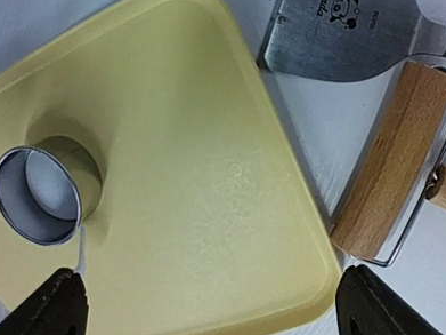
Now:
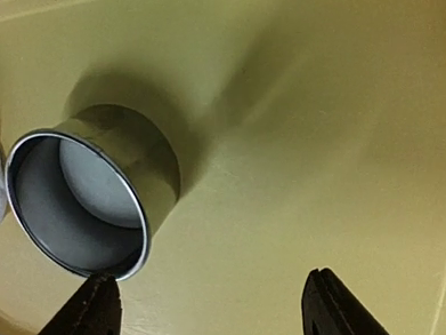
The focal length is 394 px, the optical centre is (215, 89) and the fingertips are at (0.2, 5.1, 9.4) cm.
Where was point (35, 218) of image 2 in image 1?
[12, 211]
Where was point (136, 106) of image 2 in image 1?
[63, 133]
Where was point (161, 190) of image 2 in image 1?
[88, 179]
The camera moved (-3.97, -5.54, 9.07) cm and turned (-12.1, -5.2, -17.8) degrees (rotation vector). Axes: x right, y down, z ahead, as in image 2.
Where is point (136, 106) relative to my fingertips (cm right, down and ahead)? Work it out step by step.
Match in image 1: (63, 133)
Lens distortion: large, but it has little effect on this depth
With the camera's turn undone = (63, 133) rotated by (12.1, 5.2, 17.8) degrees = (108, 8)
Disparity in y = 8 − 106 = -98 px
Pixels from centre = 8 − 89 = -81 px
Depth = (focal length × move down − pixels from centre × move ahead) ÷ disparity = (394 × (-5.54) − (-81) × 9.07) ÷ (-98) = (-2182.76 − (-734.67)) ÷ (-98) = -1448.09 ÷ (-98) = 14.8 cm
Right of the camera = (x − centre x) × depth ÷ focal length = (136 − 215) × 14.8 ÷ 394 = -3.0 cm
Down from the camera = (y − centre y) × depth ÷ focal length = (106 − 89) × 14.8 ÷ 394 = 0.6 cm
Offset = (right, down, depth) − fingertips = (-3.0, 0.6, 14.8) − (0.2, 5.1, 9.4) = (-3.2, -4.5, 5.4) cm
Between the fingers? no
